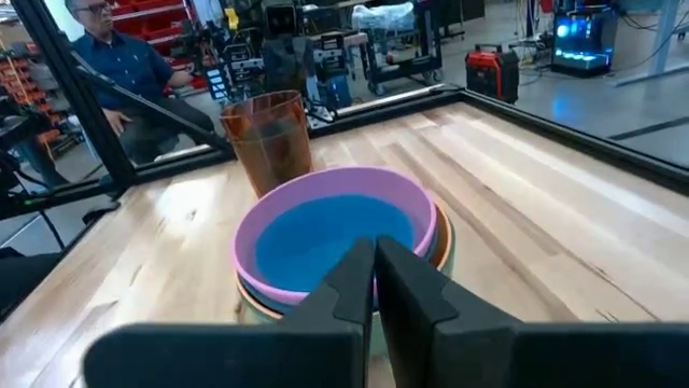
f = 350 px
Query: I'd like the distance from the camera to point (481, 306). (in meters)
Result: 0.06 m.
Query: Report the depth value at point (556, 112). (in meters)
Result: 2.57 m.
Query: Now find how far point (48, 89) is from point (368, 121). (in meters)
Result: 4.34 m.
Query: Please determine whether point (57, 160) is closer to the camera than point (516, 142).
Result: No.
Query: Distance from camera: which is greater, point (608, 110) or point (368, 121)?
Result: Point (608, 110).
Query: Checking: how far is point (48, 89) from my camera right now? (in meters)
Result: 3.62 m.
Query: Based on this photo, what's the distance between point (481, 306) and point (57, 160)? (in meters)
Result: 4.65 m.
